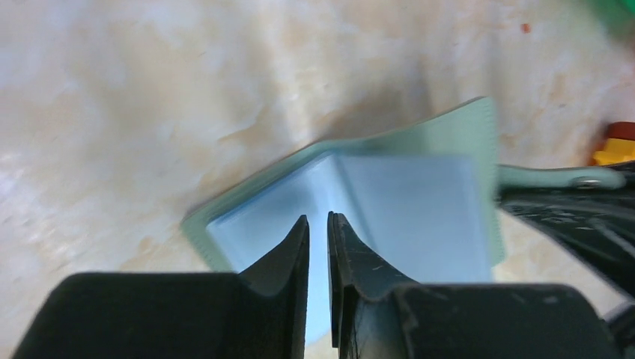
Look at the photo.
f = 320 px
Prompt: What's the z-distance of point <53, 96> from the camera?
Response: 11.7 centimetres.

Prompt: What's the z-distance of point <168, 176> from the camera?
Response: 14.0 centimetres.

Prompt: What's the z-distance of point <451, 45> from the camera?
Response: 18.0 centimetres.

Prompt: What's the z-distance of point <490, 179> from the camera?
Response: 15.9 centimetres.

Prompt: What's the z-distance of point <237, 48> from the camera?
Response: 13.7 centimetres.

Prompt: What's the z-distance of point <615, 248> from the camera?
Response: 14.8 centimetres.

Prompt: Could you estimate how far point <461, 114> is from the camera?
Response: 14.1 centimetres.

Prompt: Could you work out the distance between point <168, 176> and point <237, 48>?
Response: 6.3 centimetres.

